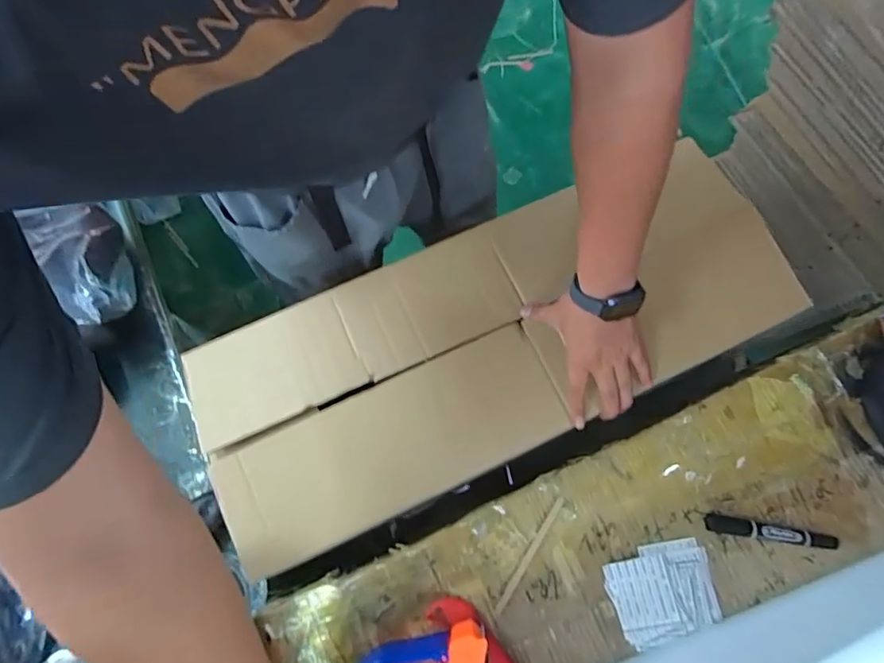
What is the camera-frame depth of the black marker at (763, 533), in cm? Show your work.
Edges: (704, 521), (839, 545)
True size across the line of sight ≈ 15.9 cm
Size in pixels = sqrt((839 - 704)^2 + (545 - 521)^2) = 137 px
Focal length ≈ 510 px
Distance from the camera = focal length * true size / size in pixels = 510 * 15.9 / 137 = 59.2 cm
